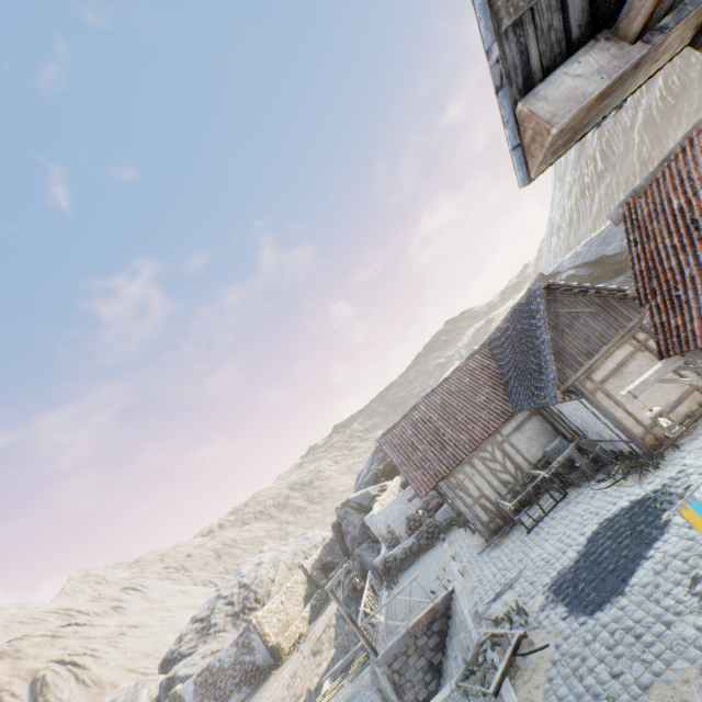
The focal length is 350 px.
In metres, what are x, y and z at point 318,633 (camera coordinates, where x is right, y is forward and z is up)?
(-2.07, 22.47, -18.08)

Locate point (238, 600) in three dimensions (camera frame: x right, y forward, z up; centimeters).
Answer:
(-1015, 3170, -2254)

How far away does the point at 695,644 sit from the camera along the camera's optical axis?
5469 millimetres

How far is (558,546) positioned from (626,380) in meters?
5.48

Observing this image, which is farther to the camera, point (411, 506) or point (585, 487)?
point (411, 506)

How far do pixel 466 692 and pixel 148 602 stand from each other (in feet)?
301

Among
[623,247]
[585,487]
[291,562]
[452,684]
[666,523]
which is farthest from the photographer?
[291,562]

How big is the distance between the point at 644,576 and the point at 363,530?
24.4 m

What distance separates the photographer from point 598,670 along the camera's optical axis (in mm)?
6301

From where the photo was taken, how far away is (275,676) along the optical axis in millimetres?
20953

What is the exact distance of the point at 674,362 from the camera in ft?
23.0

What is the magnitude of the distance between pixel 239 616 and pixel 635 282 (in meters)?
36.0

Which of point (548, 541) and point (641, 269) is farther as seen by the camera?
point (548, 541)

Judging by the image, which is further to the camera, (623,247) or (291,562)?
(291,562)

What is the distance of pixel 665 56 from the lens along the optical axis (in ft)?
6.57

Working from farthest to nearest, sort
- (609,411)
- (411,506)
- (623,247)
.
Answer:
(623,247), (411,506), (609,411)

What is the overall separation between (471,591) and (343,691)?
21.8 feet

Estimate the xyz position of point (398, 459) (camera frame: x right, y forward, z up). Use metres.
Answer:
(2.26, 16.66, -5.13)

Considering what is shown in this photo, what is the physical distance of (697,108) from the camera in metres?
61.2

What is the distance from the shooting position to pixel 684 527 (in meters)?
7.48

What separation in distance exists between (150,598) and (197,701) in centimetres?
7046

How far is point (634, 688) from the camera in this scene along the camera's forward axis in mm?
5613

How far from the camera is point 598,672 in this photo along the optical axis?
6266mm
